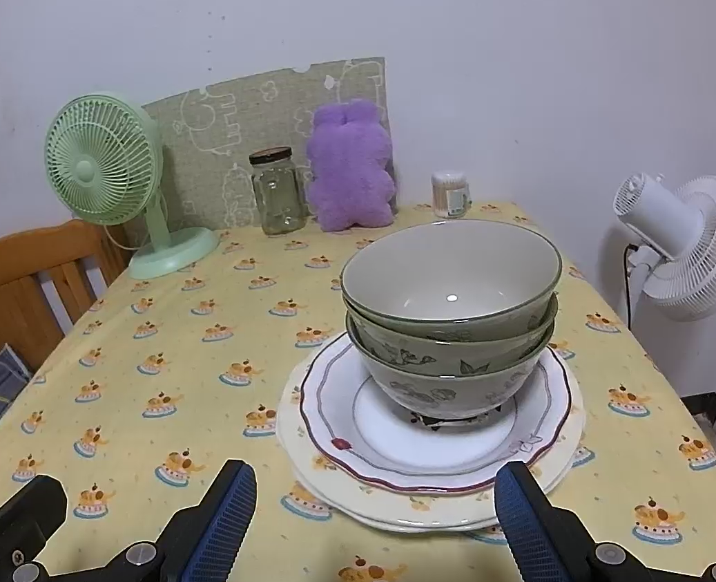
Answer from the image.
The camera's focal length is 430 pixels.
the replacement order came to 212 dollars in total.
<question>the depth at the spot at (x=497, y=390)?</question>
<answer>21.3 cm</answer>
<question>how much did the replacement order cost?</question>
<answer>212 dollars</answer>
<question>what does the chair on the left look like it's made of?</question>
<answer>it looks like it's made of wood.</answer>
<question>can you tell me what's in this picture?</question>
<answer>a gripper is reaching toward a stack of bowls and plates on a table with a yellow patterned cloth, with a green fan, a glass jar, a purple plush and a small tub behind them and a white fan off to the right.</answer>
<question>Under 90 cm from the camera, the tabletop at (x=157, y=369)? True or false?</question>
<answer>True</answer>
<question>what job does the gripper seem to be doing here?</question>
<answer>it seems to be stacking or picking up dishes.</answer>
